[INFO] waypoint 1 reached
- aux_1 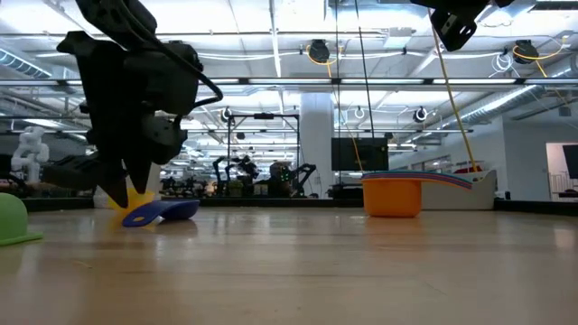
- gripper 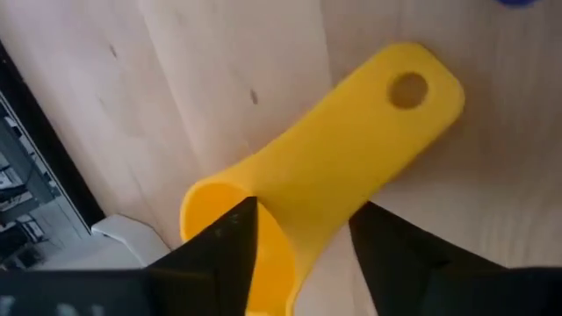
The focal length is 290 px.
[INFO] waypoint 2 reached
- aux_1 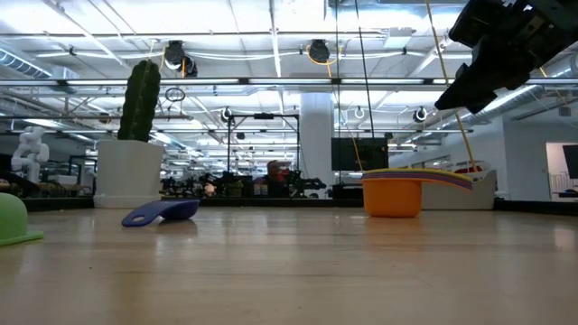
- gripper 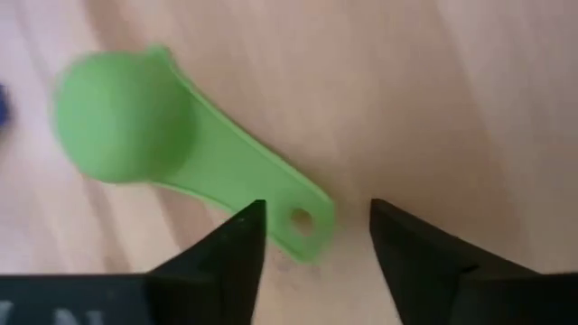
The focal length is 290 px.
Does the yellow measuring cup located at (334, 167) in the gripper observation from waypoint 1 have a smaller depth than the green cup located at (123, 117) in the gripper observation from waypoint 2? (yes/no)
yes
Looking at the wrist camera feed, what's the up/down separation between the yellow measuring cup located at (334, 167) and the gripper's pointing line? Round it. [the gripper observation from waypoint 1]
up 2 centimetres
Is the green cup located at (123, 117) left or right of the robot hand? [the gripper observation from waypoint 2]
left
